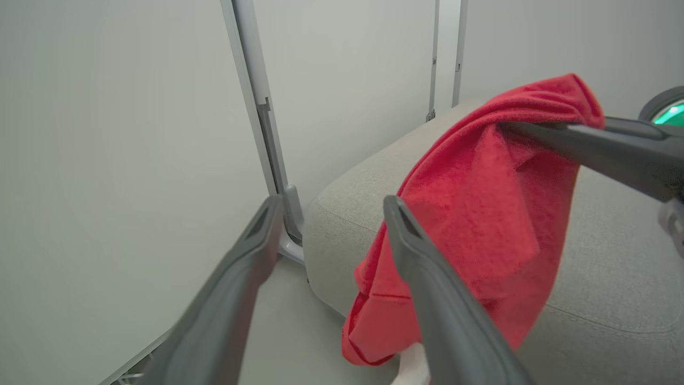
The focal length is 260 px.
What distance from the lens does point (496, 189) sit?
0.128m

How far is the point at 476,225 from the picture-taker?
132mm

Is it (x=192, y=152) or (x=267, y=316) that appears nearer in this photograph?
(x=192, y=152)

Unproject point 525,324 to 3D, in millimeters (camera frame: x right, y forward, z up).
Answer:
(115, 159, -88)

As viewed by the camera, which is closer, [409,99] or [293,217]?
[293,217]

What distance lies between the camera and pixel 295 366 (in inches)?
22.56

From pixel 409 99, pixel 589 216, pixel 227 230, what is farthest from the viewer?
pixel 409 99

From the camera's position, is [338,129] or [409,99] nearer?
[338,129]

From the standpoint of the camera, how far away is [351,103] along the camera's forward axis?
0.963 metres

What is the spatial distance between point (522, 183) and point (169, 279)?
0.692 meters

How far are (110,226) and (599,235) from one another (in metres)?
0.779

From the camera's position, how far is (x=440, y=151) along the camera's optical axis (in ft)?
0.491

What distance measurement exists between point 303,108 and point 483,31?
1079 mm

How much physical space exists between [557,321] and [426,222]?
25.5 cm

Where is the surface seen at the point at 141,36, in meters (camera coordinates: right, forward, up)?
(-0.352, 0.442, 0.261)

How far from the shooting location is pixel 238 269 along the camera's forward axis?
0.069 m

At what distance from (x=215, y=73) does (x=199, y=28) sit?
8.8cm

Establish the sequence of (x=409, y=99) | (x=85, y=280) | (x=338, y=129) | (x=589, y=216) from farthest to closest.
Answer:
1. (x=409, y=99)
2. (x=338, y=129)
3. (x=85, y=280)
4. (x=589, y=216)

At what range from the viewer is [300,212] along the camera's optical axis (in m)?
0.871

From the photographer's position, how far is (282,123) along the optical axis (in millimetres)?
737

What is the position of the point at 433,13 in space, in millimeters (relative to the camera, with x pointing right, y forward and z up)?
(464, 1310, 873)

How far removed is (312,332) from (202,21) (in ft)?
2.413

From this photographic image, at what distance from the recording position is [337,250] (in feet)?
1.548
